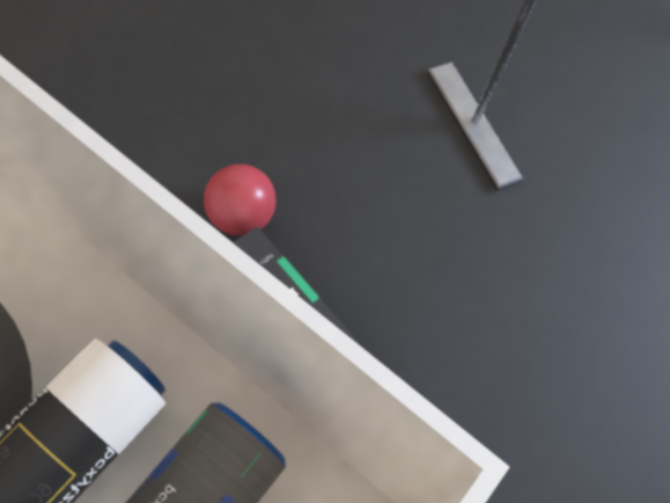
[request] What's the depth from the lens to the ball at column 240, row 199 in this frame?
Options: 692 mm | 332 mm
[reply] 692 mm
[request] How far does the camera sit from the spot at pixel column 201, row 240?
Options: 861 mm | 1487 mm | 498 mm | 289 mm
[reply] 498 mm
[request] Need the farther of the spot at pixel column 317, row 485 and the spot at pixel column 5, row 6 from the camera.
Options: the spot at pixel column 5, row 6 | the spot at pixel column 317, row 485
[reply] the spot at pixel column 5, row 6
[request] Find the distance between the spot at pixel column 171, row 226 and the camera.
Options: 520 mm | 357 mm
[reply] 520 mm
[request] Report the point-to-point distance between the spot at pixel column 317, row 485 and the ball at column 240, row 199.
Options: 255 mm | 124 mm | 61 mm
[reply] 255 mm
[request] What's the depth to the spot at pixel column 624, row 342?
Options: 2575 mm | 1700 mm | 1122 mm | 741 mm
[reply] 741 mm
